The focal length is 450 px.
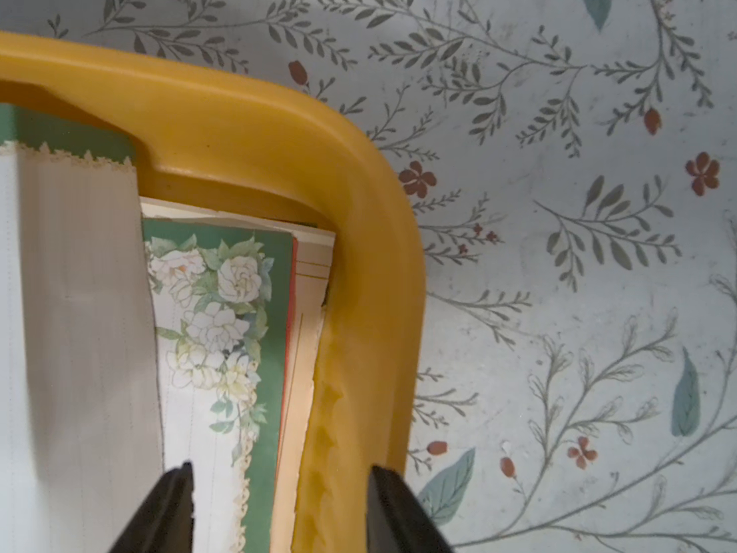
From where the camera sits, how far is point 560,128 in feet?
0.689

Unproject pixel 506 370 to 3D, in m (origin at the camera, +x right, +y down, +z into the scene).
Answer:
(0.056, 0.036, 0.209)

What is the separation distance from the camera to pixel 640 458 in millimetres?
227

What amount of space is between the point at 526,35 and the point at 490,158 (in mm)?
53

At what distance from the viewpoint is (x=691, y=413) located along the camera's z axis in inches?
9.16

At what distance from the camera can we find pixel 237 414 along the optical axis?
15.9cm

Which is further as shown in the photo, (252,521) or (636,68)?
(636,68)

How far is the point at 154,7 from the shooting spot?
162mm

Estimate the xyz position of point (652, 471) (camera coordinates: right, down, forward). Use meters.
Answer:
(0.120, 0.078, 0.229)

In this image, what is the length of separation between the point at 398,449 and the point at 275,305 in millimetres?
63

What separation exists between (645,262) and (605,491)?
0.094 m

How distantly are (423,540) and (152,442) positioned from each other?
0.348 ft

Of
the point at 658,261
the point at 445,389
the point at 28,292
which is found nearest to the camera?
the point at 28,292

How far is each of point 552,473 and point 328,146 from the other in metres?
0.171

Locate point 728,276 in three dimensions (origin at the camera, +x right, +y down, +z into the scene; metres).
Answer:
(0.157, -0.002, 0.235)

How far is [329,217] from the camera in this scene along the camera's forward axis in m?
0.164

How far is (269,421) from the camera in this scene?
16.3 centimetres

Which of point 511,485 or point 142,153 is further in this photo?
point 511,485

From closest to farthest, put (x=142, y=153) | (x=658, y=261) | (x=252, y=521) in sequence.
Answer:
(x=142, y=153), (x=252, y=521), (x=658, y=261)

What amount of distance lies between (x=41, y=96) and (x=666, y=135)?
0.250 meters

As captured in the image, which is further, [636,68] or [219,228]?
[636,68]

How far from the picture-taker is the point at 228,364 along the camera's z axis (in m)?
0.156

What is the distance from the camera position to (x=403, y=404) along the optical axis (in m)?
0.124
